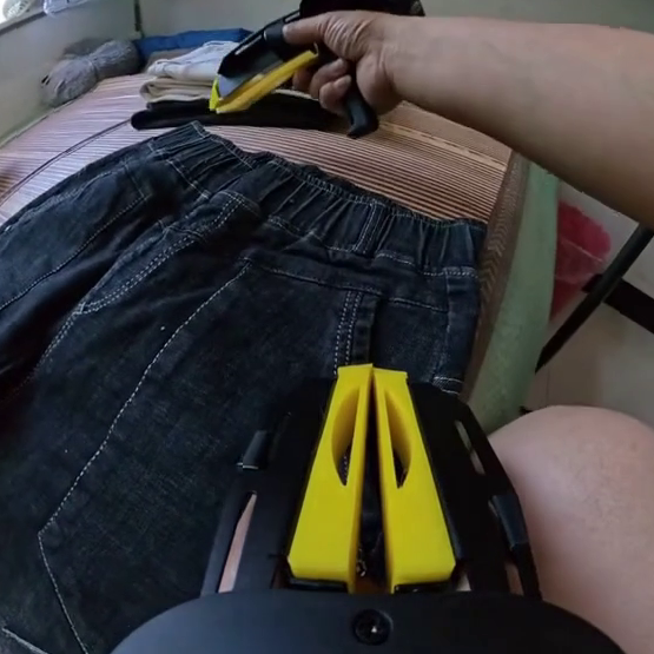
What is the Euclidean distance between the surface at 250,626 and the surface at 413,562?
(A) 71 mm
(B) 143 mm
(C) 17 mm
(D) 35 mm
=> (D) 35 mm
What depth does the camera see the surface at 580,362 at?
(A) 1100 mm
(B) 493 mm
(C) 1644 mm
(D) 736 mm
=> (A) 1100 mm
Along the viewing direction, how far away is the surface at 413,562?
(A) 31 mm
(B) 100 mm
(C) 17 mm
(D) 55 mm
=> (D) 55 mm
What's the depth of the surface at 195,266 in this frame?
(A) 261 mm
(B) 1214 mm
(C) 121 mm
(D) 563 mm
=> (A) 261 mm
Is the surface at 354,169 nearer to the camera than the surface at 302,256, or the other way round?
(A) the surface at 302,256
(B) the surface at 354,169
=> (A) the surface at 302,256
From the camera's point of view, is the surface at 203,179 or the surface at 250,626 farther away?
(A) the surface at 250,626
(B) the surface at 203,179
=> (B) the surface at 203,179
